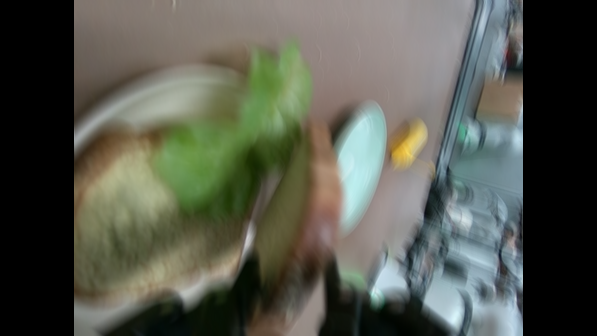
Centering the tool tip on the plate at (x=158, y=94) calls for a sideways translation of 8 cm left.
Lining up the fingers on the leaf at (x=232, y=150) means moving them 4 cm left and 7 cm up.
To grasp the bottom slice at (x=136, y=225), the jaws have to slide left.
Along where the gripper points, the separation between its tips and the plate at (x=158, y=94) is 2 cm.
